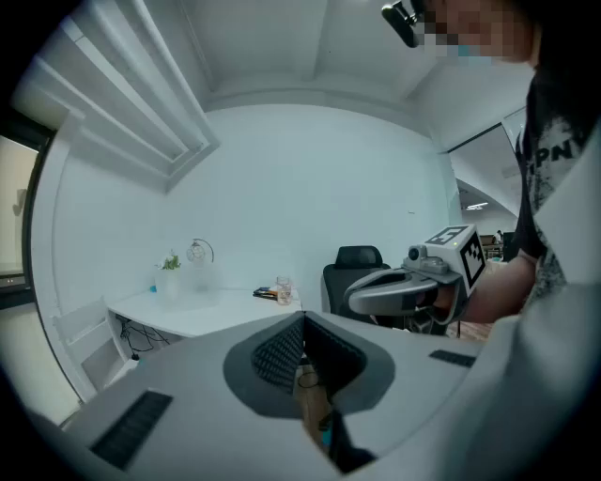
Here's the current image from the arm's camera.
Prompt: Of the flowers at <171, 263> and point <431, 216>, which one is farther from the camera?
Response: point <431, 216>

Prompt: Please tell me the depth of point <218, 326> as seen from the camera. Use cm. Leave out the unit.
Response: 55

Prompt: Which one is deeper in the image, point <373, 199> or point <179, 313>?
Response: point <373, 199>

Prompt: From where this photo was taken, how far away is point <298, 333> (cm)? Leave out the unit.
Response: 9

